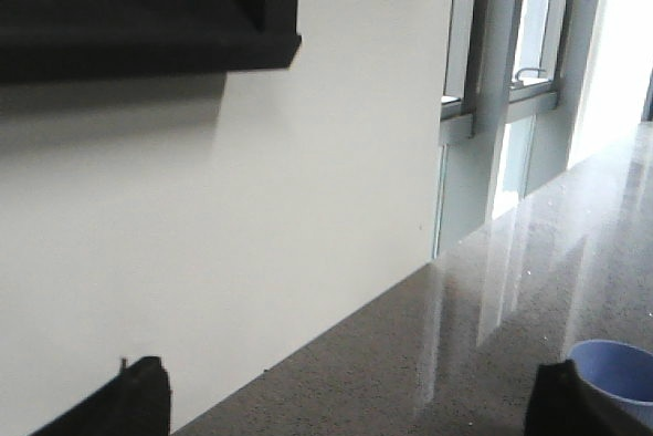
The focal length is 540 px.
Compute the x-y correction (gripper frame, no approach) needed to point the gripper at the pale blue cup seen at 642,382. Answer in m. Right by 0.235 metres, then down by 0.187 metres.
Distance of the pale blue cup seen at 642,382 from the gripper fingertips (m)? About 0.406 metres.
